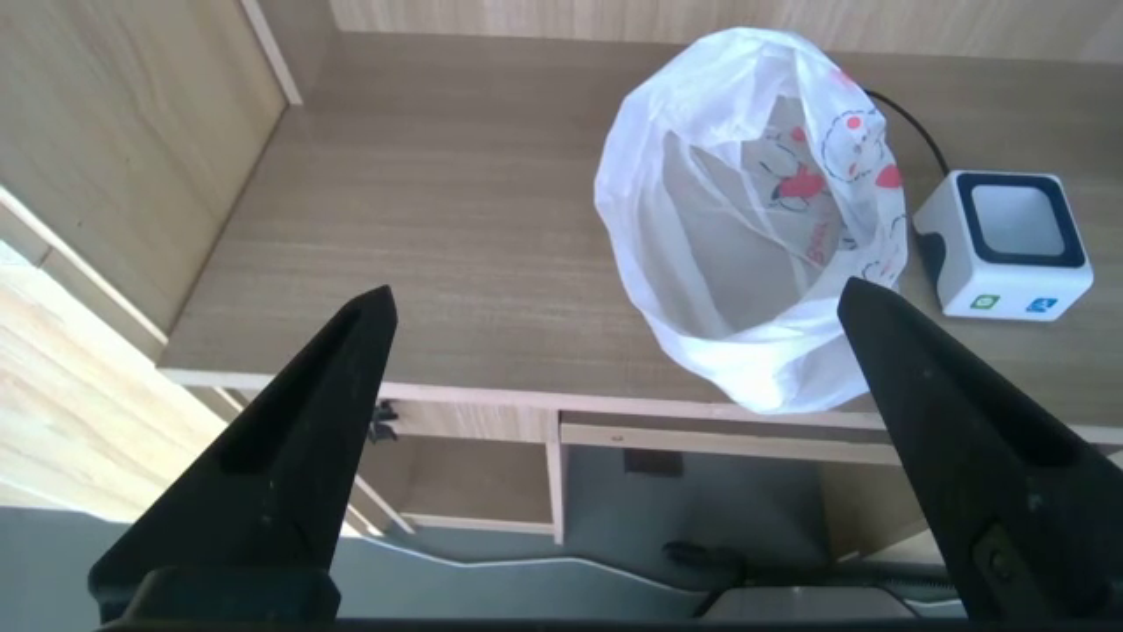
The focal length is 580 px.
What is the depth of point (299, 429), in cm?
8.8
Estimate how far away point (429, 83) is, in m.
0.638
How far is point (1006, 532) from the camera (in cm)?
8.3
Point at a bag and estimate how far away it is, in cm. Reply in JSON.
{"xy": [750, 199], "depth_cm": 54.7}
